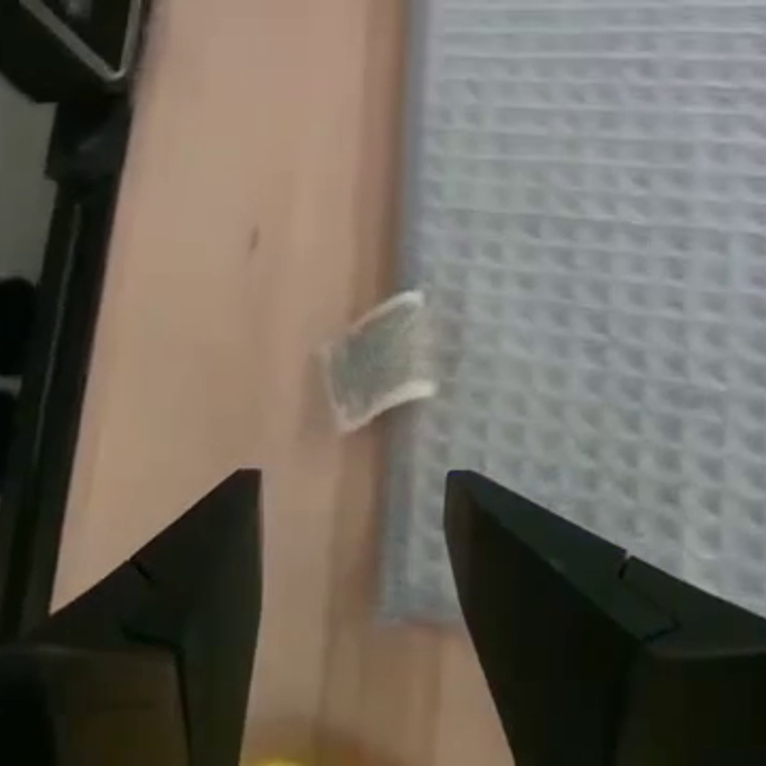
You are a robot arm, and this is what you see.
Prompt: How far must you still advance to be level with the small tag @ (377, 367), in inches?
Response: 2.1 inches in the pointing direction.

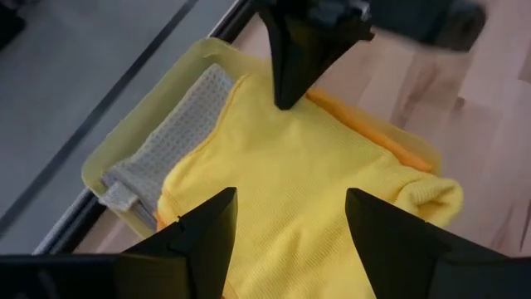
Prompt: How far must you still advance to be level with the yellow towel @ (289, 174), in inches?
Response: 3.8 inches in the pointing direction.

